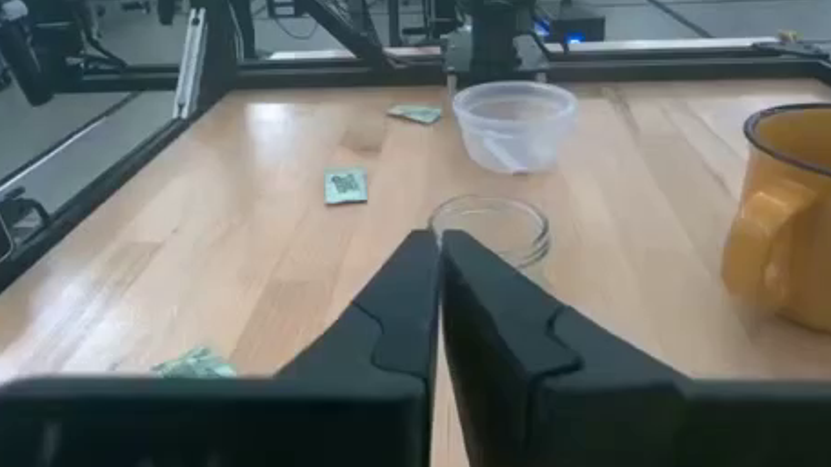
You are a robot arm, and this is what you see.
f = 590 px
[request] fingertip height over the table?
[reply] 164 mm
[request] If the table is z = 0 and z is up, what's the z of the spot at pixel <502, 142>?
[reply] 28 mm
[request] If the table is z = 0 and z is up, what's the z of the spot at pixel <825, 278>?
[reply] 40 mm
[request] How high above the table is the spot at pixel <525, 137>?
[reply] 33 mm
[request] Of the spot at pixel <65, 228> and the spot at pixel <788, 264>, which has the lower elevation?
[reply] The spot at pixel <65, 228>
